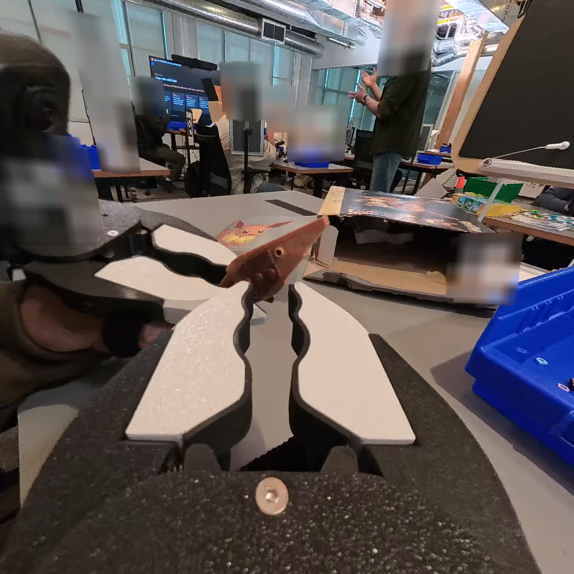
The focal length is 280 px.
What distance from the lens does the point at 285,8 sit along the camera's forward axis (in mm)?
5131

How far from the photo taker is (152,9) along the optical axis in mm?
5159

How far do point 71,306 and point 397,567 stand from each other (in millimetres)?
163

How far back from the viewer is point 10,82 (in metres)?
0.111

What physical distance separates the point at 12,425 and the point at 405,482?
0.291 meters

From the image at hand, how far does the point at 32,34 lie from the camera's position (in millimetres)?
4453

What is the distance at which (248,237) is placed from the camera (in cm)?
35.0

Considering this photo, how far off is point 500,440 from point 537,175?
0.435 meters

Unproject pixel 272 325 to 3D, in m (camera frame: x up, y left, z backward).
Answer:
(-0.046, 0.018, -0.305)

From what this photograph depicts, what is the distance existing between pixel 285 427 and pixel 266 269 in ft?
0.405

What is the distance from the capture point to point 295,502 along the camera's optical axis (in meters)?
0.047

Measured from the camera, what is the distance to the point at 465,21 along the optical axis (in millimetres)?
5083

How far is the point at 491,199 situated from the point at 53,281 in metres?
0.638

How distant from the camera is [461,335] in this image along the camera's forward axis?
32.7 cm

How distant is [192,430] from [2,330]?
0.181 m

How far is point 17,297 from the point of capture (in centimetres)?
16.1

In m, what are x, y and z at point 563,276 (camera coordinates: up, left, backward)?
(0.006, -0.230, -0.247)

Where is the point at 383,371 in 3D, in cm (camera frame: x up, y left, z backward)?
(-2.5, -2.8, -8.1)
